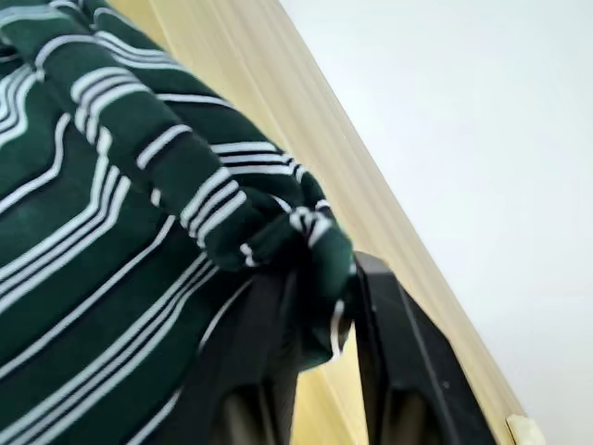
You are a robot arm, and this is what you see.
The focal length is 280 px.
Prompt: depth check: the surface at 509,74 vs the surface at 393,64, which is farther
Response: My answer is the surface at 393,64.

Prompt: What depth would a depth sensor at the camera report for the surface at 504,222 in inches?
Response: Maybe 19.8 in.

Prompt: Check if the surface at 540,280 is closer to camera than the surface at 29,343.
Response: no

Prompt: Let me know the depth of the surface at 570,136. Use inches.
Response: The camera is 17.4 in from the surface at 570,136.

